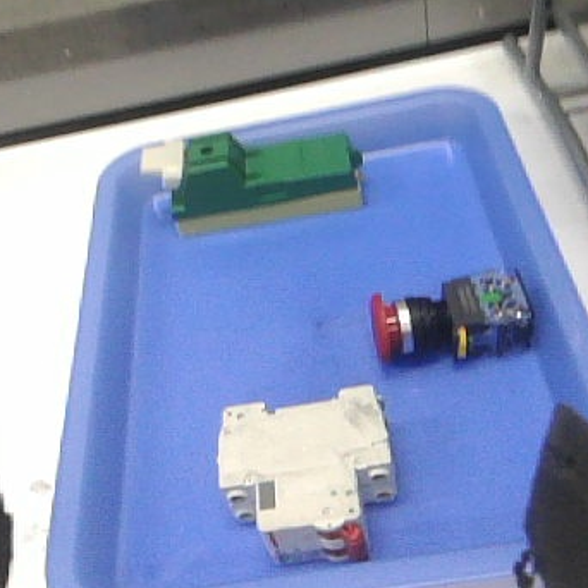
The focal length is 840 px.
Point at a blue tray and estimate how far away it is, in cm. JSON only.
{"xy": [196, 324], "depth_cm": 48.4}
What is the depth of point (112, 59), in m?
0.605
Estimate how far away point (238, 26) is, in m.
0.595
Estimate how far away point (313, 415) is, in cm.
38.2
